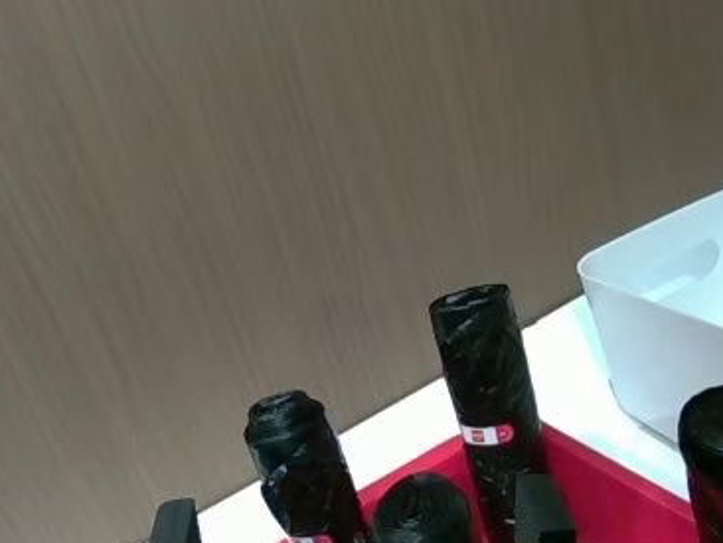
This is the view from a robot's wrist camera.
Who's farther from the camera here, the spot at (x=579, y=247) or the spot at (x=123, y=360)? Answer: The farther one is the spot at (x=579, y=247).
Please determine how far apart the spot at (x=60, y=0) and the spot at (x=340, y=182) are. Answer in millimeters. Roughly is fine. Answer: Just about 236 mm.
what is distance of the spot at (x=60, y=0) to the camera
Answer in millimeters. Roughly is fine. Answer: Looks like 479 mm.
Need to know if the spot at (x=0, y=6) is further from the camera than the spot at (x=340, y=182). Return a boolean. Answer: false
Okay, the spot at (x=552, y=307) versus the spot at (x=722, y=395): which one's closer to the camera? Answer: That would be the spot at (x=722, y=395).
